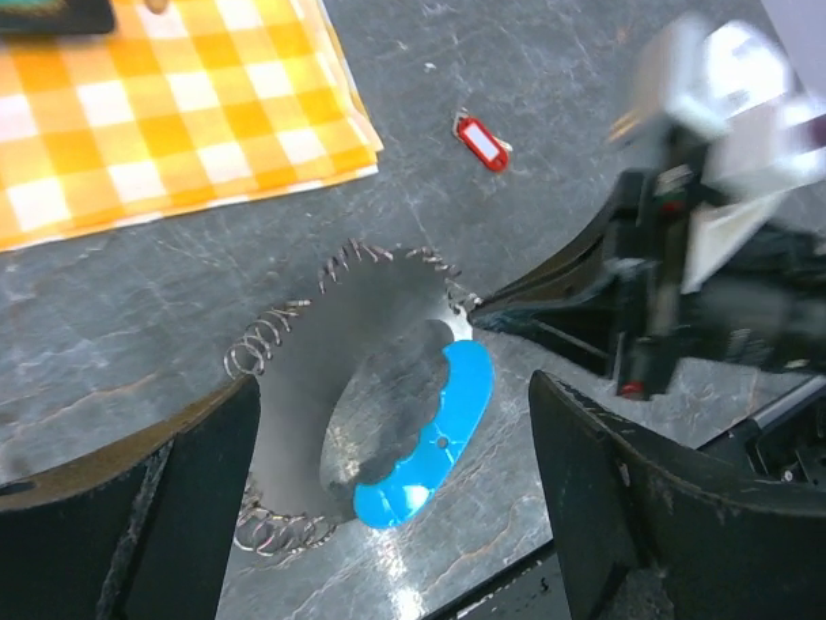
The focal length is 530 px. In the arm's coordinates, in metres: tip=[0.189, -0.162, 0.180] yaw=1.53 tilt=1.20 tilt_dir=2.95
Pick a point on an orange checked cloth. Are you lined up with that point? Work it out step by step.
Orange checked cloth: at (218, 101)
Going straight down, the gripper lands at: (291, 433)
Error right in the image ~ -0.056 m
Error up in the image ~ 0.202 m
Image right, in the arm's axes = (cos(yaw), sin(yaw)) = (cos(1.53), sin(1.53)) = (0.041, 0.999)
Image up, in the arm's axes = (-sin(yaw), cos(yaw)) = (-0.999, 0.041)
Move = error right * image right + error up * image up = -0.056 * (0.041, 0.999) + 0.202 * (-0.999, 0.041) = (-0.204, -0.048) m
New position = tip + move = (0.189, -0.162) + (-0.204, -0.048) = (-0.015, -0.210) m
Length of the move = sqrt((-0.204)**2 + (-0.048)**2) = 0.210 m
Lined up (within 0.02 m)? 0.210 >= 0.02, so no
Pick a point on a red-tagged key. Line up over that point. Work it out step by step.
Red-tagged key: at (482, 143)
Going straight down, the gripper lands at: (291, 433)
Error right in the image ~ 0.134 m
Error up in the image ~ 0.221 m
Image right, in the arm's axes = (cos(yaw), sin(yaw)) = (cos(1.53), sin(1.53)) = (0.041, 0.999)
Image up, in the arm's axes = (-sin(yaw), cos(yaw)) = (-0.999, 0.041)
Move = error right * image right + error up * image up = 0.134 * (0.041, 0.999) + 0.221 * (-0.999, 0.041) = (-0.215, 0.143) m
New position = tip + move = (0.189, -0.162) + (-0.215, 0.143) = (-0.026, -0.019) m
Length of the move = sqrt((-0.215)**2 + 0.143**2) = 0.258 m
Lined up before moving (within 0.02 m)? 0.258 >= 0.02, so no
